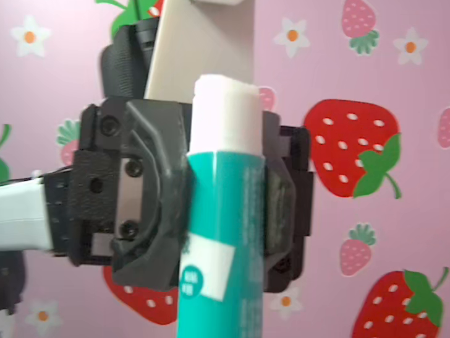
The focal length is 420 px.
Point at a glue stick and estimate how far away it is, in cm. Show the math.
Position in the image: (219, 311)
Endpoints: (180, 270), (263, 274)
Apparent span = sqrt((263 - 180)^2 + (274 - 270)^2) = 83 px
Physical span: about 1.9 cm
Distance = focal length * physical span / apparent span = 420 * 1.9 / 83 = 9.6 cm
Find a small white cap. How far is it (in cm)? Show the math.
Position in the image: (228, 95)
Endpoints: (192, 114), (261, 115)
Apparent span = sqrt((261 - 192)^2 + (115 - 114)^2) = 69 px
Physical span: about 1.7 cm
Distance = focal length * physical span / apparent span = 420 * 1.7 / 69 = 10.3 cm
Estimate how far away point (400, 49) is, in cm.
74.1
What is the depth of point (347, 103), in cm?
74.6
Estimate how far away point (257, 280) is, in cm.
9.5
